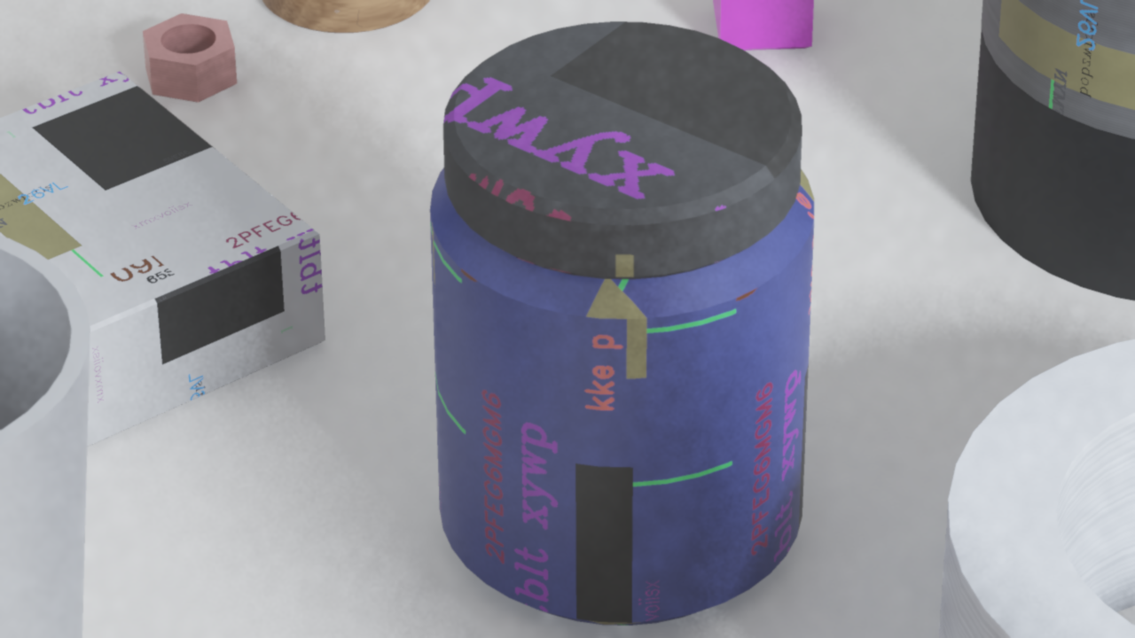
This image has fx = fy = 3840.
Q: How far back from the lens is the jar at <622, 321>? (Unit: centimetres) Digits only.
A: 66.6
Q: Determine whether the nut at <190, 58> is located at a distance greater than 50 centimeters from the camera. (yes/no)
A: Yes.
Q: What depth would a depth sensor at the camera report for the surface at <1115, 287>? (Unit: centimetres) Digits only.
A: 79.7
Q: What is the distance between the jar at <622, 321> and the surface at <649, 626>, measured point to point? (Unit: centimetres) Digits only.
A: 7.6
